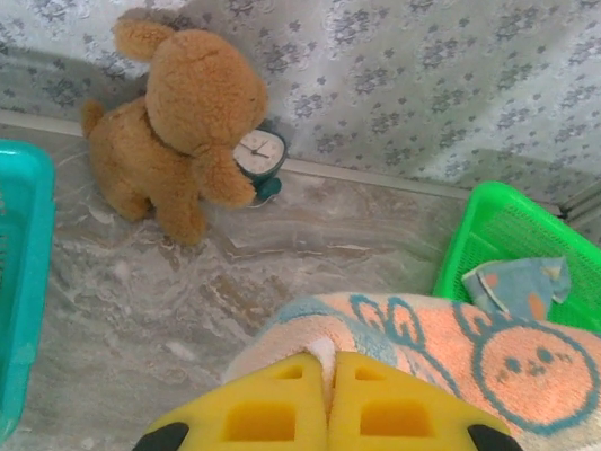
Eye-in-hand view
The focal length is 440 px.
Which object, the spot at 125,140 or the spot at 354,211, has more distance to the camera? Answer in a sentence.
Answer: Of the pair the spot at 125,140 and the spot at 354,211, the one farther out is the spot at 354,211.
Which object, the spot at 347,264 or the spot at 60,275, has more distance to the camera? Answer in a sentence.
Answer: Of the pair the spot at 347,264 and the spot at 60,275, the one farther out is the spot at 347,264.
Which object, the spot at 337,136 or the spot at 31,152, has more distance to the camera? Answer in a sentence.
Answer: Of the pair the spot at 337,136 and the spot at 31,152, the one farther out is the spot at 337,136.
